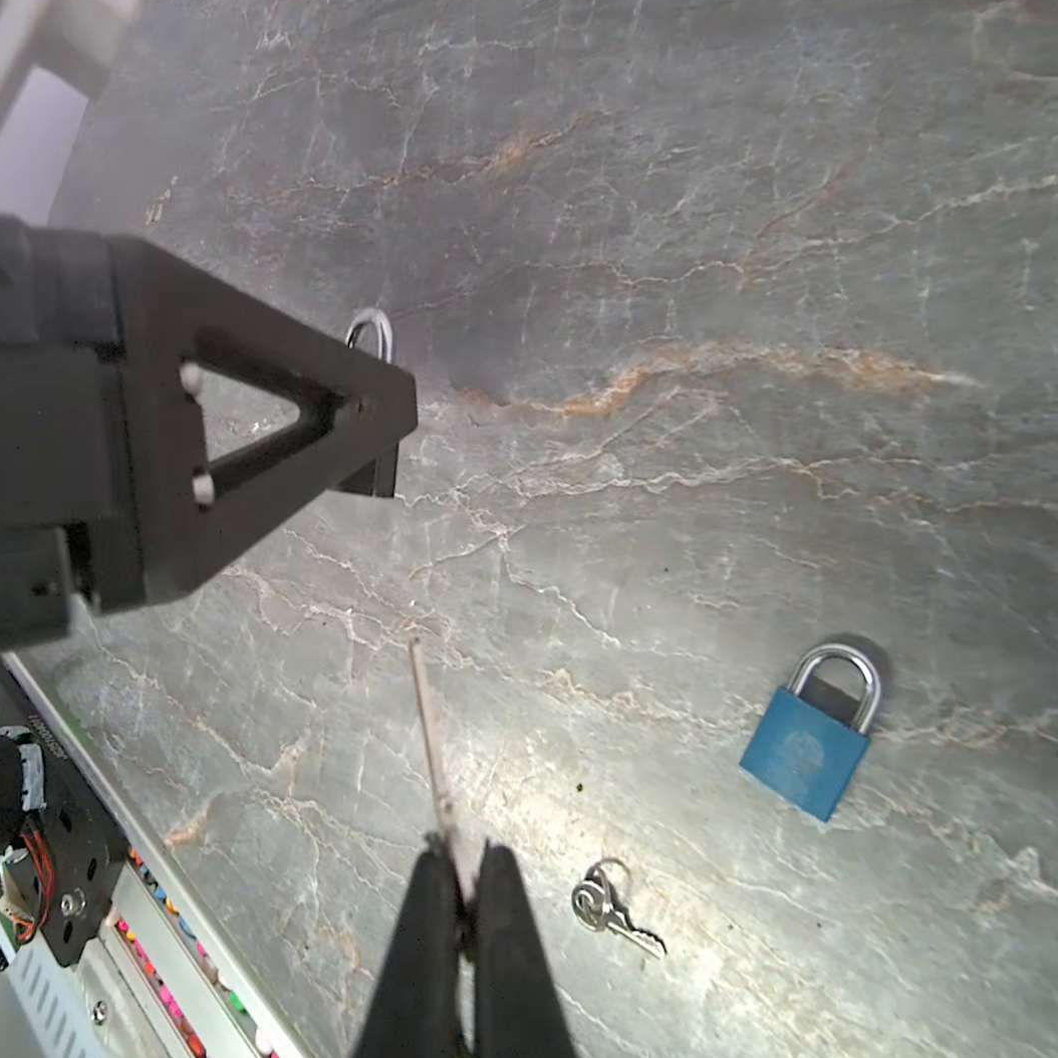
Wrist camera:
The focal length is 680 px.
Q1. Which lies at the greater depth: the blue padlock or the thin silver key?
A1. The thin silver key

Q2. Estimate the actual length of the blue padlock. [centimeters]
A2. Roughly 4.2 cm

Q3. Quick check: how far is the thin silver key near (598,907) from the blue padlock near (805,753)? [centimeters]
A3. Roughly 8.2 cm

